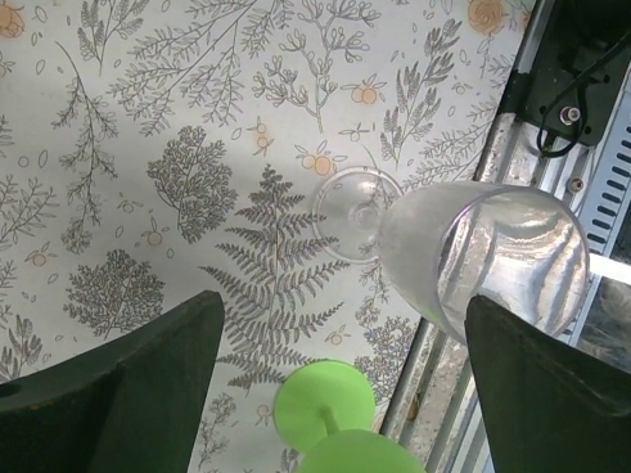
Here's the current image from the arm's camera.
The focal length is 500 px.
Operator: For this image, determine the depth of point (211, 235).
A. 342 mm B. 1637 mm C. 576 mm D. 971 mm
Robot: A
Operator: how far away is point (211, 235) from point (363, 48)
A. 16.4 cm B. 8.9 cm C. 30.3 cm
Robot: A
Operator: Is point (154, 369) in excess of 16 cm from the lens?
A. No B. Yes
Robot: A
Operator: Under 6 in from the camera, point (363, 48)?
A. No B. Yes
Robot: A
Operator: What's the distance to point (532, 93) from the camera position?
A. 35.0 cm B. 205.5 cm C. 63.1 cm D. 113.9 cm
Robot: A
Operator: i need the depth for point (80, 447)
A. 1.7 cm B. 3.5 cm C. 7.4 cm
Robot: C
